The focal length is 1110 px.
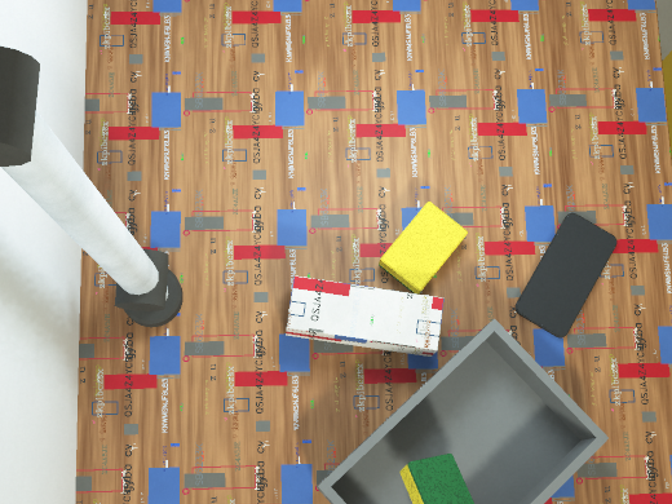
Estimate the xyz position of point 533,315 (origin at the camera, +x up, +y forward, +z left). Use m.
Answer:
(-0.084, 1.453, -0.258)

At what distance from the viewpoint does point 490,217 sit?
148.7 centimetres

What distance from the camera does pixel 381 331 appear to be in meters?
1.380

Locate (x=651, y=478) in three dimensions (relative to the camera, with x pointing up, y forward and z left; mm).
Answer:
(-290, 1424, -404)

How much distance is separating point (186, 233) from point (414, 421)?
15.18 inches

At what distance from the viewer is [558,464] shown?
140.5 centimetres

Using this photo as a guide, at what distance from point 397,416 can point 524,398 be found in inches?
7.43

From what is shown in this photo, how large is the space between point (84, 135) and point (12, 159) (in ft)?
2.497

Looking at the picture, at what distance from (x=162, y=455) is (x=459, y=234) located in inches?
18.65

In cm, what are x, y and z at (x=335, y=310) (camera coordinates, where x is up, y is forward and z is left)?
(-7.3, 138.3, 0.1)

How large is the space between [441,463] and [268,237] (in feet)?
1.225

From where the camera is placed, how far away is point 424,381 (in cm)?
143.6

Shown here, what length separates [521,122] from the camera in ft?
4.982

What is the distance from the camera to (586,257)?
1.473 metres

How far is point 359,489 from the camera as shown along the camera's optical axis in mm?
1399

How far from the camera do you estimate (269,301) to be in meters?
1.448

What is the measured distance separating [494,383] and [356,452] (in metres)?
0.218

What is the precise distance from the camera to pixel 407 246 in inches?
56.51
